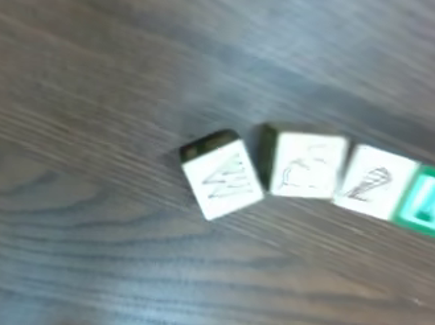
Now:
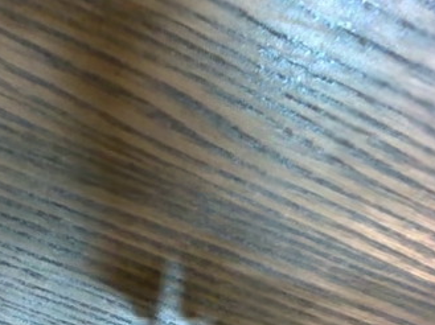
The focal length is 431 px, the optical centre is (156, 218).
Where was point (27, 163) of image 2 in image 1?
[125, 22]
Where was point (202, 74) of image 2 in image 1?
out of view
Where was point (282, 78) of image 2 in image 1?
out of view
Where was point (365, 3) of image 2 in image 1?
out of view
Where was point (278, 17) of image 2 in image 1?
out of view
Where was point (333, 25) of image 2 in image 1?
out of view
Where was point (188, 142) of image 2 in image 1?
[200, 10]
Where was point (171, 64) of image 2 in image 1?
out of view
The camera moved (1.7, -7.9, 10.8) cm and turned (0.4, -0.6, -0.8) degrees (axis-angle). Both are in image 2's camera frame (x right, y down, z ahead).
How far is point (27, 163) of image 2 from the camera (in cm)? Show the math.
In image 1: (125, 22)
Lens distortion: small
Corrected for the turn = (125, 22) rotated by (-0.4, 0.6, 0.8) degrees = (132, 25)
Parallax in y = 25 − 163 = -138 px
Pixels from centre = 25 − 218 = -193 px
Depth = (focal length × move down − pixels from centre × move ahead) / parallax = (431 × (-7.9) − (-193) × 10.8) / (-138) = (-3404.9 − (-2084.4)) / (-138) = -1320.5 / (-138) = 9.6 cm
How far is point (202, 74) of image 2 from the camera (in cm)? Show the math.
In image 1: out of view, so can't triangulate
Depth by eye ≈ 8.8 cm
